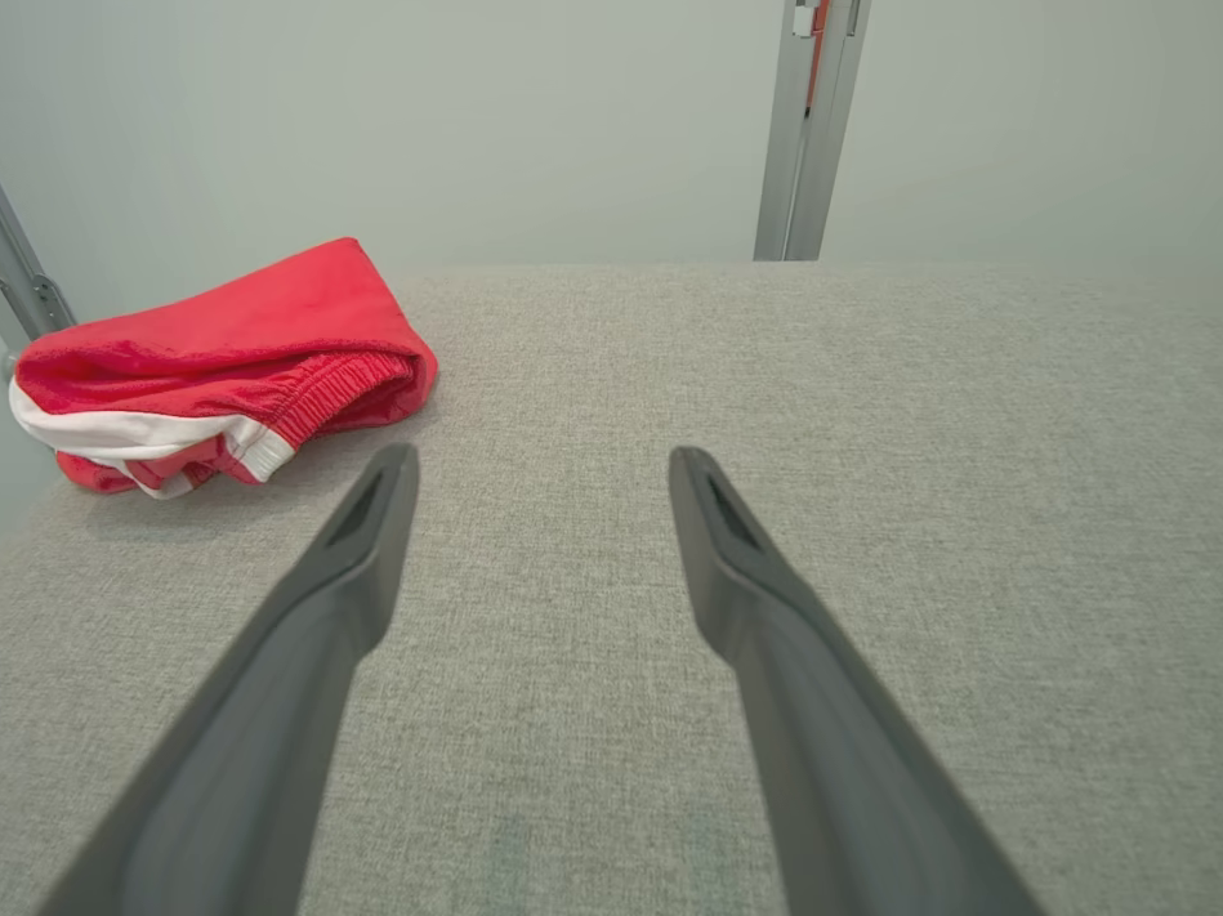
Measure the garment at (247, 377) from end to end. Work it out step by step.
True size ≈ 14.2 cm
Opposite edges: (47, 443), (408, 325)
Apparent size = √((408 − 47)² + (443 − 325)²) = 380 px
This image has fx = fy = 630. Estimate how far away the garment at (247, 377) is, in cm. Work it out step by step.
Distance from the camera = focal length × true size ÷ apparent size = 630 × 14.2 ÷ 380 = 23.5 cm
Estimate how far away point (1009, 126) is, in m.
0.60
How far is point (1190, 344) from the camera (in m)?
0.29
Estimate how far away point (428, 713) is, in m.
0.18
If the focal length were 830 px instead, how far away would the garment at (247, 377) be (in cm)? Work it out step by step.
Distance from the camera = focal length × true size ÷ apparent size = 830 × 14.2 ÷ 380 = 31.0 cm
